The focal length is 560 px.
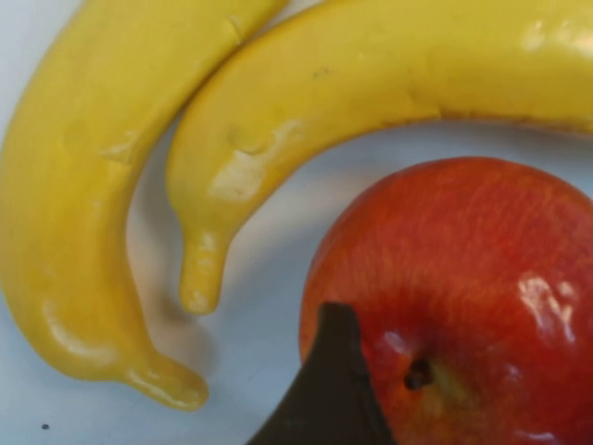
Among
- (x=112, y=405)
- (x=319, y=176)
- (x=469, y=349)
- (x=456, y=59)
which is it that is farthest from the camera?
(x=112, y=405)

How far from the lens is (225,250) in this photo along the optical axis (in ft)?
0.542

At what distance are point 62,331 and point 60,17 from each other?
9.5 centimetres

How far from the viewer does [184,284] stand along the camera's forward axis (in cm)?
16.9

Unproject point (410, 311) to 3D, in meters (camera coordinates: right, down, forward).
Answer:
(0.023, 0.016, 0.112)

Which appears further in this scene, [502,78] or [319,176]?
[319,176]

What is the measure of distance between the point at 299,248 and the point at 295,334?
3.1 cm

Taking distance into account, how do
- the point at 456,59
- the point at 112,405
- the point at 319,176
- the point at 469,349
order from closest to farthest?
the point at 469,349 → the point at 456,59 → the point at 319,176 → the point at 112,405

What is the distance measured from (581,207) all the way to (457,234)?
26mm

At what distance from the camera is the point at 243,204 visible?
6.03 inches

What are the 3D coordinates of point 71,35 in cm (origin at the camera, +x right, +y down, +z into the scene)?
(-5.7, -5.0, 14.6)

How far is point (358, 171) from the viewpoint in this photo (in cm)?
17.2

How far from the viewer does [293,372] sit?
19.7cm

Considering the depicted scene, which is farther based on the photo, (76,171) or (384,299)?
(76,171)

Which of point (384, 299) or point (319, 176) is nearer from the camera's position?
point (384, 299)

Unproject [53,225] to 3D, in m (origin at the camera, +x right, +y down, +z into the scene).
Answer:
(-0.066, -0.001, 0.155)

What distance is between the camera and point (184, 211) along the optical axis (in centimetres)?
15.7

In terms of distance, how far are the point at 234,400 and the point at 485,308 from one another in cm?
12.3

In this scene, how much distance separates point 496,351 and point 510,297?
0.011 metres

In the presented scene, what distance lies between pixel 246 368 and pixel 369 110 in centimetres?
10.4

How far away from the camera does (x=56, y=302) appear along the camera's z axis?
0.535 feet

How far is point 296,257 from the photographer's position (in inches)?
7.21

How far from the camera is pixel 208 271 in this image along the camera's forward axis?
0.545ft
